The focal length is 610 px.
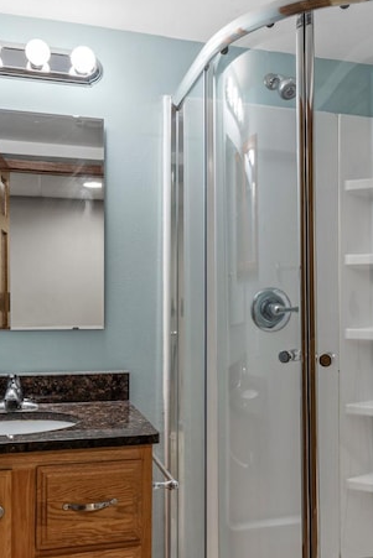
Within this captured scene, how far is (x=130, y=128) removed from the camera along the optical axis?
95.7 inches

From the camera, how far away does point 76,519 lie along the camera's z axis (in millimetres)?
1674

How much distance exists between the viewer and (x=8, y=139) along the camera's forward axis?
2.28m

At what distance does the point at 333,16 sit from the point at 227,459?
1340 mm

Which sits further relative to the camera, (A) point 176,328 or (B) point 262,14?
(A) point 176,328

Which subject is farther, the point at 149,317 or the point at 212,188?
the point at 149,317

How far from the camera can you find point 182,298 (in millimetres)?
2266

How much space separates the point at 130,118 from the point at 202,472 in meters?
1.37

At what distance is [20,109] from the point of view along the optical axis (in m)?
2.31

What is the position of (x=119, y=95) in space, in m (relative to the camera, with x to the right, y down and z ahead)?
(-0.26, -0.73, 2.42)

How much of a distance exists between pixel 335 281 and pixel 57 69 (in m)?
1.34

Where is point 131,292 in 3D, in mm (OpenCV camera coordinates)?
(-216, 54, 2425)

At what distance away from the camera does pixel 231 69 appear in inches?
73.7

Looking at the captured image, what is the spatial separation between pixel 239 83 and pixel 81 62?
73 cm

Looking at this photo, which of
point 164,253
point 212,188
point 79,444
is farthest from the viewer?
point 164,253

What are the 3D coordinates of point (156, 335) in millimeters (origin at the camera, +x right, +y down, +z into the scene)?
(-118, 228, 2440)

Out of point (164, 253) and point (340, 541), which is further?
point (164, 253)

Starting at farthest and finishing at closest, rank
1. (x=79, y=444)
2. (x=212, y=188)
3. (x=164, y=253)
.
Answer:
(x=164, y=253) → (x=212, y=188) → (x=79, y=444)

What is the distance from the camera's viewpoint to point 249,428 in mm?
1891

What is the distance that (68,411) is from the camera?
84.1 inches

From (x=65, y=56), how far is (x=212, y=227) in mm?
929

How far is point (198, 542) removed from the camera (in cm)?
208

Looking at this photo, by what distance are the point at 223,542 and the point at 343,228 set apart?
1.05 meters
